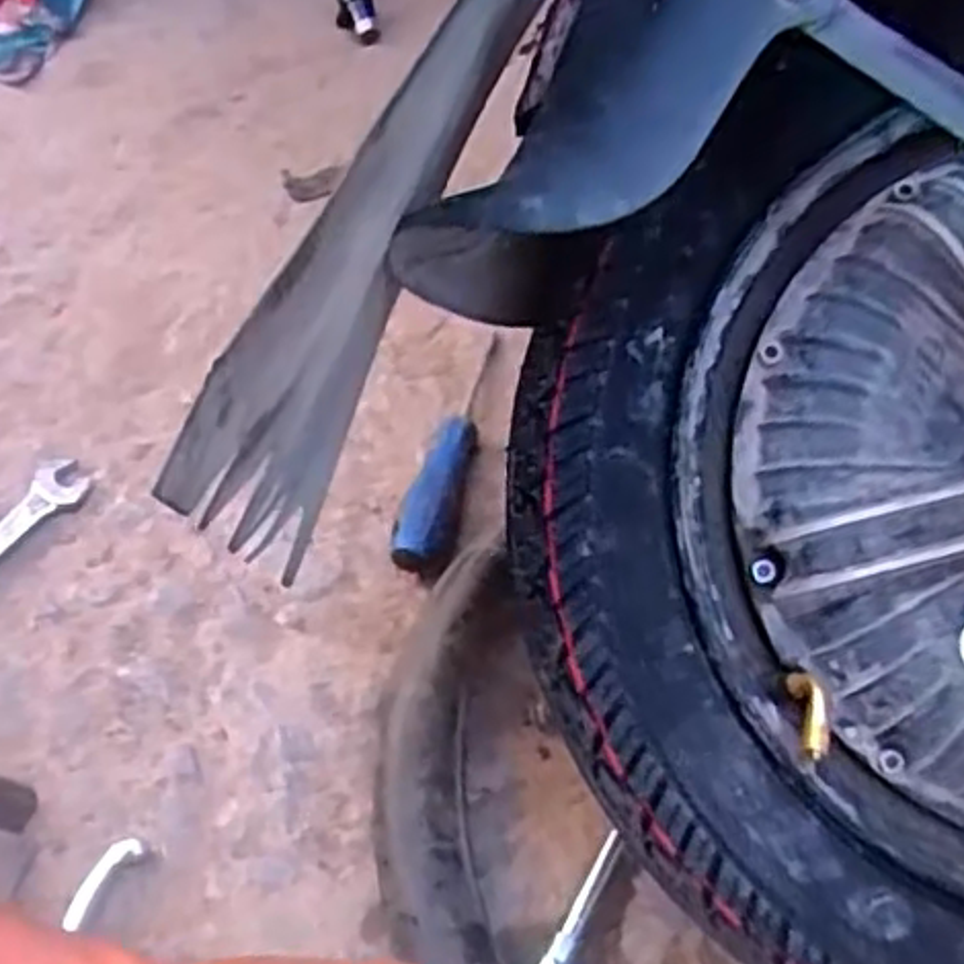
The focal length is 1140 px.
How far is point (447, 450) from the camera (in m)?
0.62
